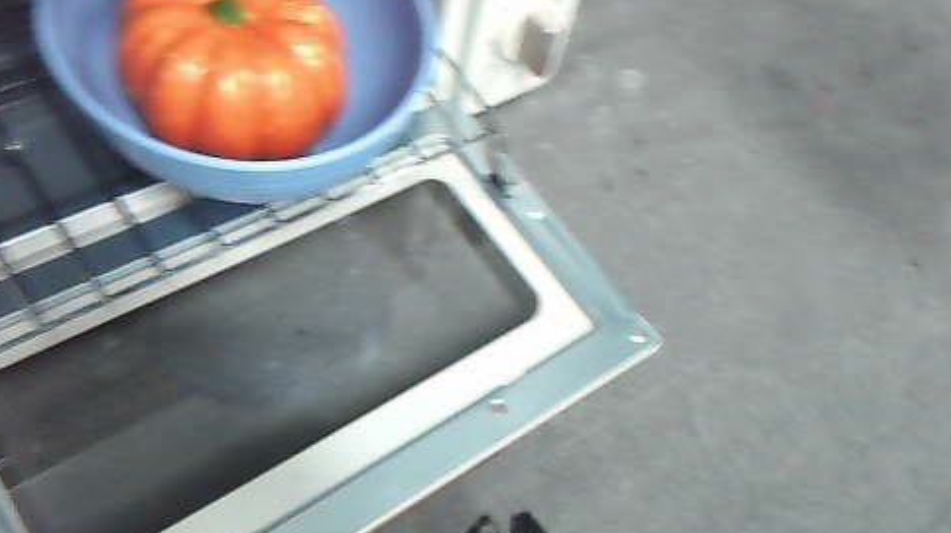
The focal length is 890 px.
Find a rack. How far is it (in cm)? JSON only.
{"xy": [8, 227], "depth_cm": 38.2}
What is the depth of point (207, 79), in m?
0.303
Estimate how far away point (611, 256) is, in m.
0.477
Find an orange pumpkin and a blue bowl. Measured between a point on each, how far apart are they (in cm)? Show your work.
Orange pumpkin: at (231, 42), depth ≈ 30.8 cm
Blue bowl: at (380, 2), depth ≈ 36.3 cm
Difference across the image ≈ 5.5 cm
Depth difference = 36.3 − 30.8 = 5.5 cm
Straight-line distance = √(difference across the image² + depth difference²) = √(5.5² + 5.5²) = 7.8 cm
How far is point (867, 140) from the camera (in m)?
0.562
